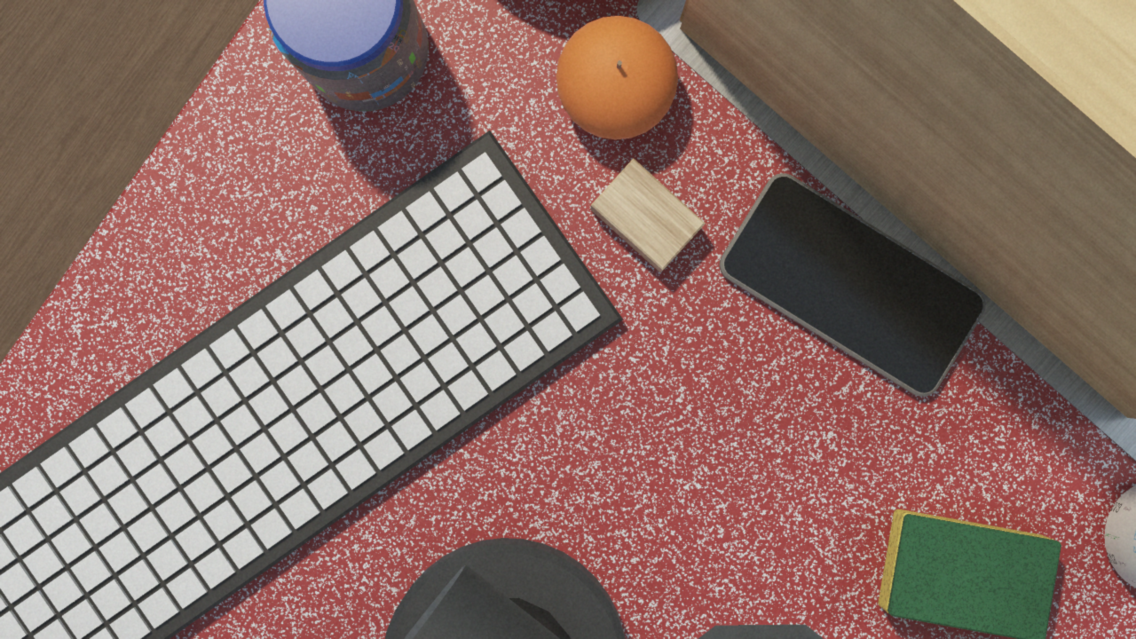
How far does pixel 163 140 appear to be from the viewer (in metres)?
0.820

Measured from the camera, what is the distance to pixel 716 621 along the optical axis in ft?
2.667

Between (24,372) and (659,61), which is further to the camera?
(24,372)

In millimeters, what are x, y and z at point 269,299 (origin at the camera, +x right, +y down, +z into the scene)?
(-167, -11, 804)

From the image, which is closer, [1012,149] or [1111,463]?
[1012,149]

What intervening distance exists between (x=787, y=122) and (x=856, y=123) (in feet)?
0.337

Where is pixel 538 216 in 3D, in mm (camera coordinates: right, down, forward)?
(-17, -58, 805)

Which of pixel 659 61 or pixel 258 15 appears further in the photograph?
pixel 258 15

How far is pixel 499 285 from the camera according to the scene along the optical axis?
804 mm

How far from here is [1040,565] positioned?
783 mm

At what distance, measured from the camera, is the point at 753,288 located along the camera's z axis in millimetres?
808

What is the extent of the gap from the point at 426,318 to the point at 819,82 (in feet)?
0.827

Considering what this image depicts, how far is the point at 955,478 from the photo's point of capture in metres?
0.815

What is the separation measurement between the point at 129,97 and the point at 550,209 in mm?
868

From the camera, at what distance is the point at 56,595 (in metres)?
0.796

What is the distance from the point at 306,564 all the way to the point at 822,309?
324 mm

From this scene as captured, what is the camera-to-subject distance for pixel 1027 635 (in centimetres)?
78.2
